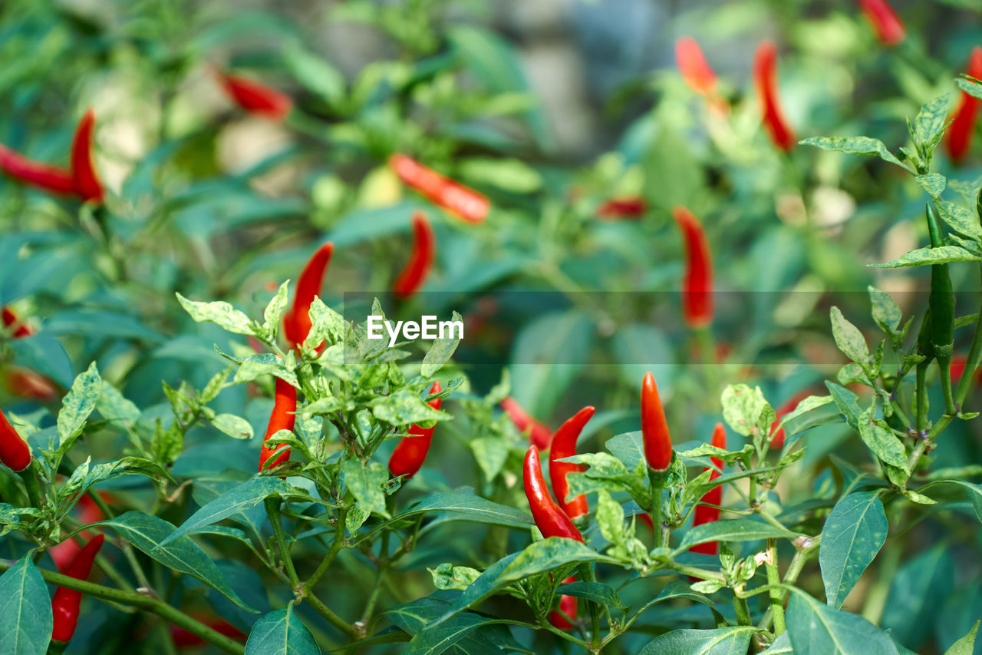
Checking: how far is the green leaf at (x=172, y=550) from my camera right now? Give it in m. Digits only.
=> 0.341
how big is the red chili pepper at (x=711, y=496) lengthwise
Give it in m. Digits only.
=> 0.043
